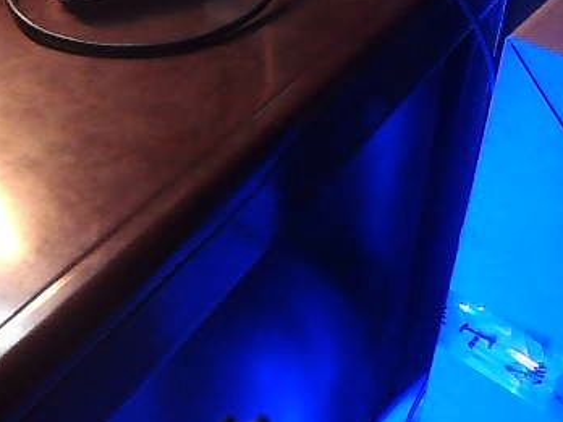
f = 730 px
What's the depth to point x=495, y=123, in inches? 13.0 in
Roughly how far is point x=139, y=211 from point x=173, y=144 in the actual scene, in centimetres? 4.0 cm
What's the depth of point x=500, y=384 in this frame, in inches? 16.9 in
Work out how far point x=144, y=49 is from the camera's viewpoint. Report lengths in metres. 0.350 m
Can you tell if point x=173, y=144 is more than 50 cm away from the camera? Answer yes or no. no
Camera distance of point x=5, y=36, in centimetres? 36.2 cm
